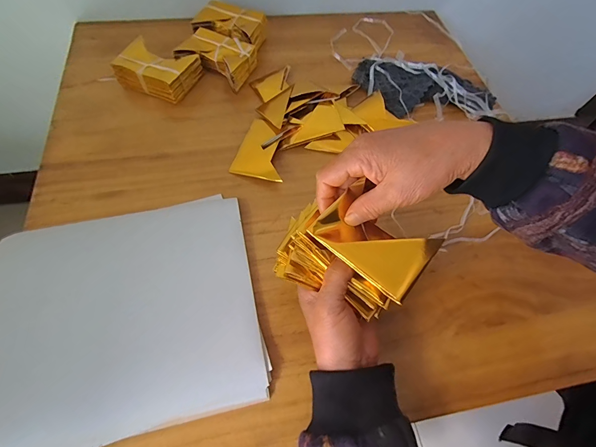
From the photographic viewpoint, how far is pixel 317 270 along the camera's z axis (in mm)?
289

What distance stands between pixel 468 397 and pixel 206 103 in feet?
1.615

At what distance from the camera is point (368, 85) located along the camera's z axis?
0.518m

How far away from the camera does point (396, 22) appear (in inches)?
24.27

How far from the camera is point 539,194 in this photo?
9.19 inches

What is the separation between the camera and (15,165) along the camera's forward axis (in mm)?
813

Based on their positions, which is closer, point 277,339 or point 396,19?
point 277,339

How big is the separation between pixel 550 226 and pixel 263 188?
0.297 m

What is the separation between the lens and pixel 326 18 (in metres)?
0.615

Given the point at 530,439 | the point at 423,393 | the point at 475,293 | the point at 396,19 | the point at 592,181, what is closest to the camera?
the point at 592,181

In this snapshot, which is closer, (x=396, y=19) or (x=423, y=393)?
(x=423, y=393)

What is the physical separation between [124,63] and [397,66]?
1.349 feet

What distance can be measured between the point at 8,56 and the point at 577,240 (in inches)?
44.85

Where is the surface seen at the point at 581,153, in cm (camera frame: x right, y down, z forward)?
(19.3, -4.8, 22.1)

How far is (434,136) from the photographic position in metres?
0.237

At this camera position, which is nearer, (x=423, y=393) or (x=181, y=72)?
(x=423, y=393)

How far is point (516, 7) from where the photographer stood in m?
0.882

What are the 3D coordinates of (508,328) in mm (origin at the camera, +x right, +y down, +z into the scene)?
(226, 113, 349)

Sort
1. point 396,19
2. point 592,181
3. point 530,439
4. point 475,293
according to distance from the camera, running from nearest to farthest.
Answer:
point 592,181 < point 475,293 < point 530,439 < point 396,19

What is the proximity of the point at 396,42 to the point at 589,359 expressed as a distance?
1.799 feet

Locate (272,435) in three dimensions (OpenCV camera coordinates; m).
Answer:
(-0.023, 0.188, 0.289)

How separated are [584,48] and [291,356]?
1.100 meters

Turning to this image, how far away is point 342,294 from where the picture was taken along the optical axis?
0.868 feet
